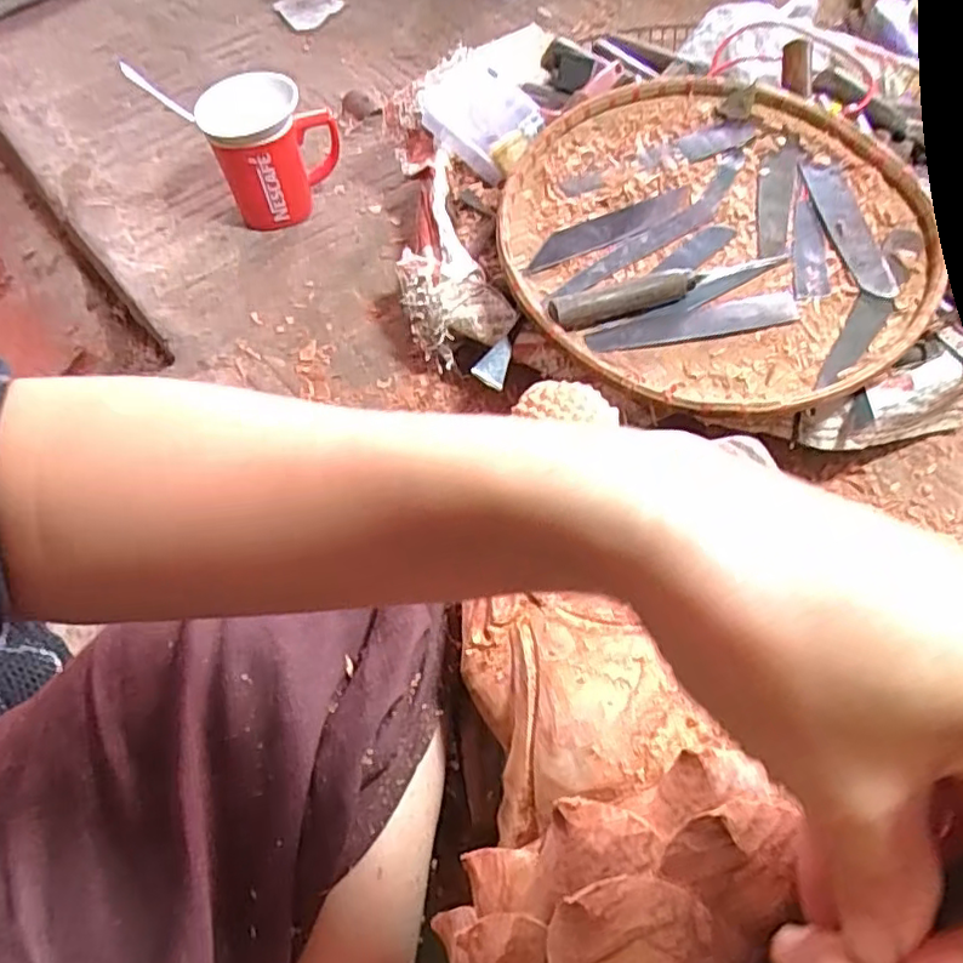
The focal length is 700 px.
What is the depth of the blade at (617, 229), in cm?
51.1
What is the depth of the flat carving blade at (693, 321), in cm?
47.1
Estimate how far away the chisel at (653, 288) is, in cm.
47.6
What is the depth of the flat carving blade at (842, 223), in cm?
50.0
